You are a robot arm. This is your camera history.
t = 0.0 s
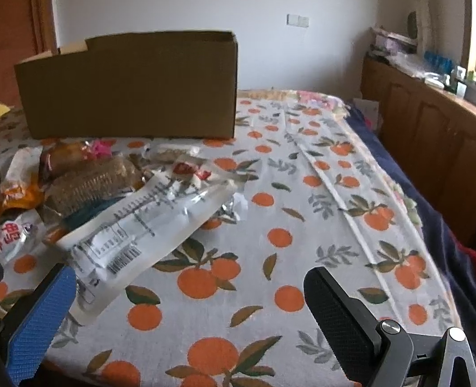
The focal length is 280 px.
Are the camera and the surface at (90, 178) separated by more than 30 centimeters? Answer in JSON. {"value": false}
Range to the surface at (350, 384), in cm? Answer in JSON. {"value_cm": 12.0}
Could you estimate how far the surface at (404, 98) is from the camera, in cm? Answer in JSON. {"value_cm": 145.7}
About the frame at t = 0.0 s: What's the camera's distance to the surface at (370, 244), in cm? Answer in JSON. {"value_cm": 21.4}
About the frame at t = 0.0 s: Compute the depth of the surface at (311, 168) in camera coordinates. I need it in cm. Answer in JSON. {"value_cm": 30.4}
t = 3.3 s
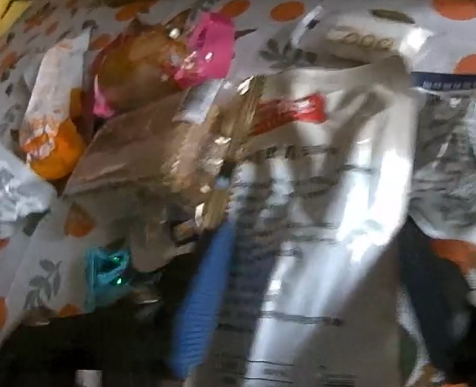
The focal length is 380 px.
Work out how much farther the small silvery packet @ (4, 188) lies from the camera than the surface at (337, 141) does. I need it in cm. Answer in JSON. {"value_cm": 5.5}
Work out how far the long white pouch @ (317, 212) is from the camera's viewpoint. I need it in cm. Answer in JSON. {"value_cm": 10.2}
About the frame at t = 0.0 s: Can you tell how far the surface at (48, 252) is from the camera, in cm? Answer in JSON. {"value_cm": 17.3}
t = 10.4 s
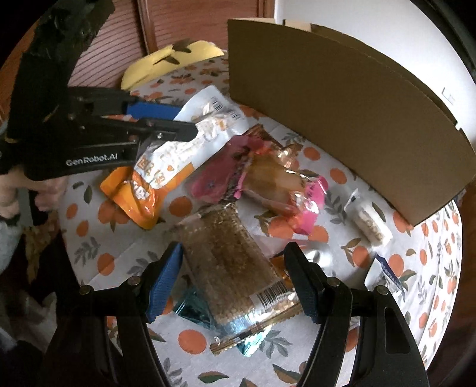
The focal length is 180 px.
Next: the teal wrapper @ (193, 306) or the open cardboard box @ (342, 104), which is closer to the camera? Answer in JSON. {"value": "teal wrapper"}
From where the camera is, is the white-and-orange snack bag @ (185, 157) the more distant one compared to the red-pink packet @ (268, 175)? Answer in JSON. {"value": true}
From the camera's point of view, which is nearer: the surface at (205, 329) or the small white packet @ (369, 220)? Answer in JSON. {"value": "surface at (205, 329)"}
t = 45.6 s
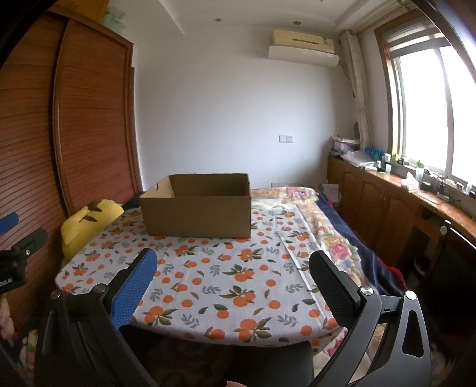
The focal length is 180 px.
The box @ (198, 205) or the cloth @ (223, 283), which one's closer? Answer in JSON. {"value": "cloth"}
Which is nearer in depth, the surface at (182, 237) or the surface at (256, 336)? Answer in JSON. {"value": "surface at (256, 336)"}
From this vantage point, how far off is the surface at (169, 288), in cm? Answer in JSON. {"value_cm": 31.9}
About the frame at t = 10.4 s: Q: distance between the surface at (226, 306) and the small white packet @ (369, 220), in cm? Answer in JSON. {"value_cm": 13.9}
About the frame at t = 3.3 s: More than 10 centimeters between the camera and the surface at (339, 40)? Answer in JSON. {"value": true}
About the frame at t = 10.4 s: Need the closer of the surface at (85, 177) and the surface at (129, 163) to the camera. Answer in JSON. {"value": "surface at (129, 163)"}
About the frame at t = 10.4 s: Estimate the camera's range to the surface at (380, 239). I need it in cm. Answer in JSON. {"value_cm": 12.1}
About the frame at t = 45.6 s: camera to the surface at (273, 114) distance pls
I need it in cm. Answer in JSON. {"value_cm": 202.9}
